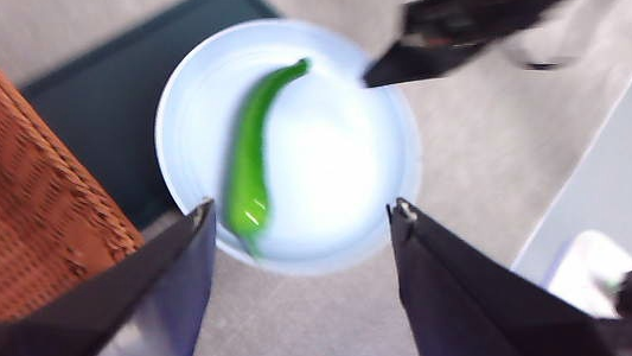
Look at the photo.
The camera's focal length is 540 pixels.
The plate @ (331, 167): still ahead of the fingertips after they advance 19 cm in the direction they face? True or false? True.
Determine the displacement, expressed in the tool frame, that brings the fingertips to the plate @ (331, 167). The gripper should go 2.3 cm to the right, 14.1 cm down and 30.8 cm forward.
